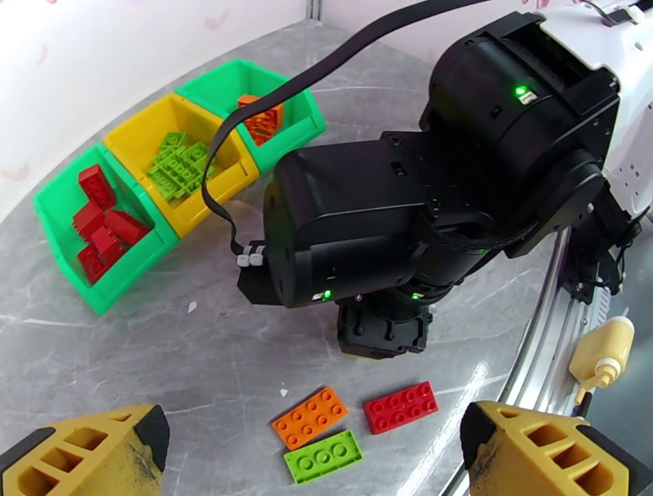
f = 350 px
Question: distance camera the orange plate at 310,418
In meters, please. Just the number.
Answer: 0.282

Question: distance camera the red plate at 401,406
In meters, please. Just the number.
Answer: 0.280

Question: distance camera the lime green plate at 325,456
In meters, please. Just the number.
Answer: 0.266

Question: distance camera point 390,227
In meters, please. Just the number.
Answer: 0.129

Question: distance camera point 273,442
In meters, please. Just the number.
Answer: 0.277

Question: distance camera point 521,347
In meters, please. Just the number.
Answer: 0.328

